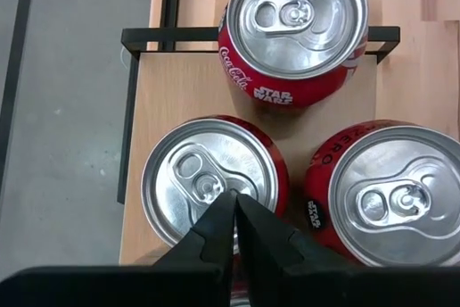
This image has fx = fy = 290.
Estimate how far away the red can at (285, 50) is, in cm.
11.3
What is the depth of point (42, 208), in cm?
132.6
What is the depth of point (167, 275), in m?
0.034
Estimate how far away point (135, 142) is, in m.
0.243
